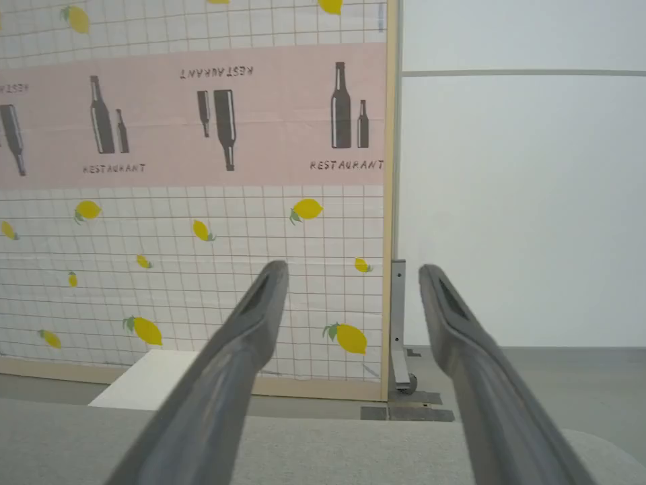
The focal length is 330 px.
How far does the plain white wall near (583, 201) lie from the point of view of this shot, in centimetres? About 88.6 centimetres
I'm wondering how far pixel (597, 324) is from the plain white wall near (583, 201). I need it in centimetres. About 39.2 centimetres
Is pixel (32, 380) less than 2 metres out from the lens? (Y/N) Y
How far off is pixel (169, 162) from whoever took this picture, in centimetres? About 83.2 centimetres
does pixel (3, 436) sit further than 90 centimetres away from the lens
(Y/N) N
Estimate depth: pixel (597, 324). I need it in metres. About 0.965 metres
